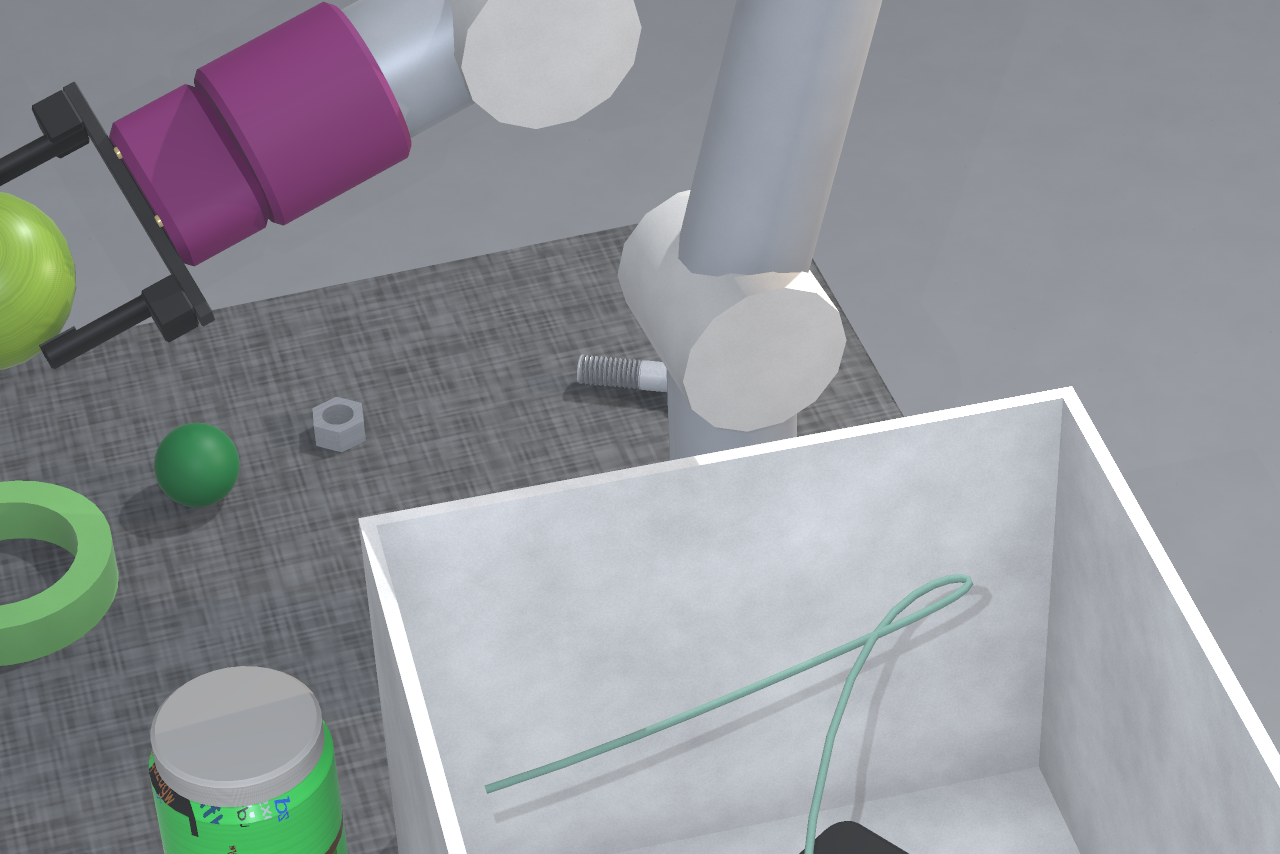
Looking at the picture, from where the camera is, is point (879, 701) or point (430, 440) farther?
point (430, 440)

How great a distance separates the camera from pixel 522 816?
4.556 ft

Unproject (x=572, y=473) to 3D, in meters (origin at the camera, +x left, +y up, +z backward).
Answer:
(0.034, -0.024, -1.624)

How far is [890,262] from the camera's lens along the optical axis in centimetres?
282.3

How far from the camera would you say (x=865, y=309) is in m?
2.772

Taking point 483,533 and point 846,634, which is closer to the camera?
point 483,533

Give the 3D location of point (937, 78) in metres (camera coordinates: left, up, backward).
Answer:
(-0.285, 0.334, -3.045)

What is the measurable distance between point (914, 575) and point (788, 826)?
0.477 ft

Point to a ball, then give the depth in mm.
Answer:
(196, 465), 1584 mm

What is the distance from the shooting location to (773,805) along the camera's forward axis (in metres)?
1.423

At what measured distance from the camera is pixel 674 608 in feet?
4.372

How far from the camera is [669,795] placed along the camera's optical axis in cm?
140.3

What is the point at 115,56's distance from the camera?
3.123m

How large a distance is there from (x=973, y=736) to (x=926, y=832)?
0.157 feet

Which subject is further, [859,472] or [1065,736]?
[1065,736]

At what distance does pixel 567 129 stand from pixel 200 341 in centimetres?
131.3

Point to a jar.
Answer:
(245, 767)

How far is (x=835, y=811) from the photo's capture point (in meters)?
1.433

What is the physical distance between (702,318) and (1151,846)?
29.2cm
